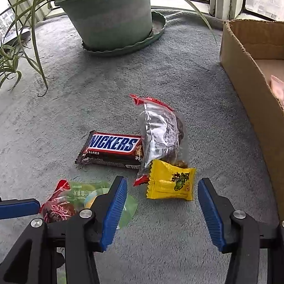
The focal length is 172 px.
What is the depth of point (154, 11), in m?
0.285
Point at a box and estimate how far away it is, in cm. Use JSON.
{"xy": [271, 95], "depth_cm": 10.5}
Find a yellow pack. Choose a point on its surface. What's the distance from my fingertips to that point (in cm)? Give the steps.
Where the fingertips would meet: at (162, 184), depth ≈ 12.9 cm
Yellow pack: at (170, 184), depth ≈ 12.2 cm
Ahead = object depth - fingertip depth = 12.2 - 12.9 = -0.7 cm
Right of the fingertips ≈ 0.6 cm
Down from the fingertips ≈ -0.2 cm
Total distance = √(ahead² + right² + down²) = √((-0.7)² + 0.6² + (-0.2)²) = 0.9 cm
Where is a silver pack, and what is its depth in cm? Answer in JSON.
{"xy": [161, 134], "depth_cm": 13.0}
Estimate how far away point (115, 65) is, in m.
0.227
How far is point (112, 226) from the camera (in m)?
0.078
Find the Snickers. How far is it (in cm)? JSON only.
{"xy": [112, 148], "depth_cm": 14.8}
